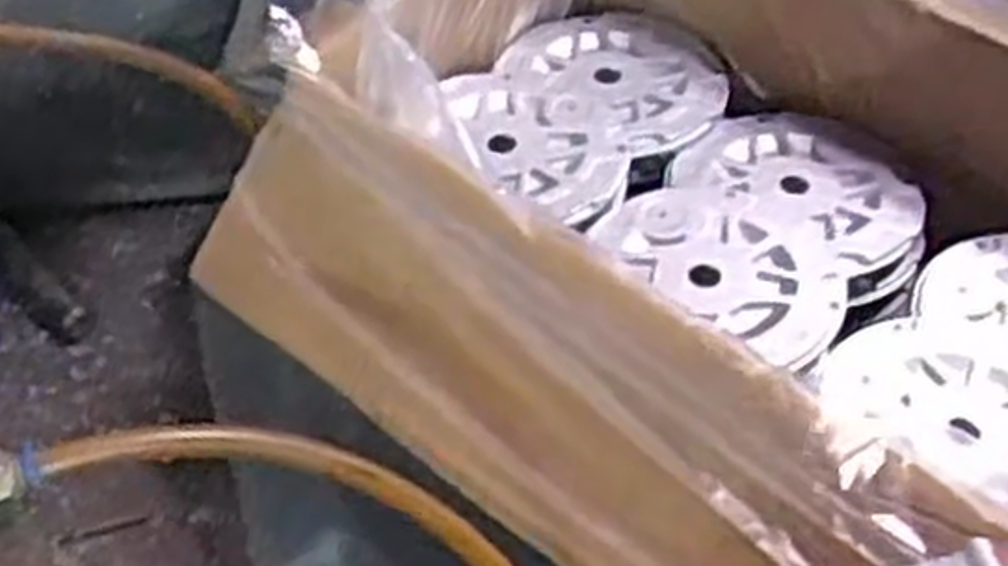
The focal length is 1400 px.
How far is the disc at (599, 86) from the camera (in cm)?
83.2
